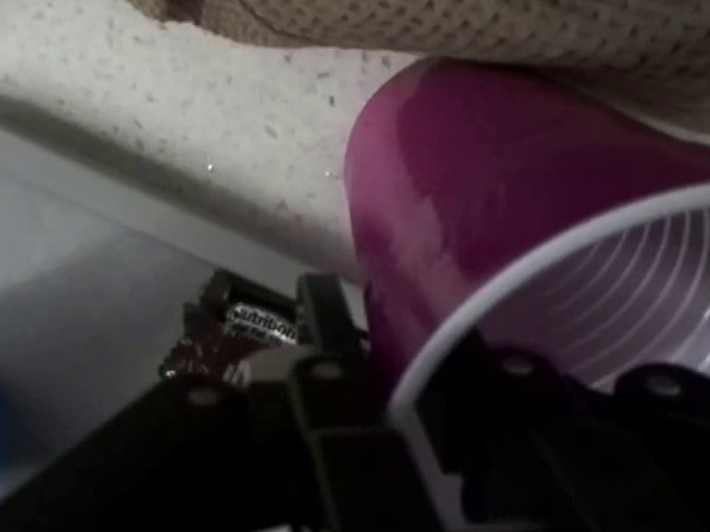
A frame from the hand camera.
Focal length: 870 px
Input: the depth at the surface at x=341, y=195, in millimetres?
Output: The camera is 243 millimetres from the surface at x=341, y=195.
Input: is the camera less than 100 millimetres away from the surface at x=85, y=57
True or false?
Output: false
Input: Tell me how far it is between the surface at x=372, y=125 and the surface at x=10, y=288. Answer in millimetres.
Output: 115 millimetres or so.
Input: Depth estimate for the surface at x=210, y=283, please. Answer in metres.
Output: Close to 0.242 metres.
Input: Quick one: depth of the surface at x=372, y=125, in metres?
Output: Close to 0.208 metres.
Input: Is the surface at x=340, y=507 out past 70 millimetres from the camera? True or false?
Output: true
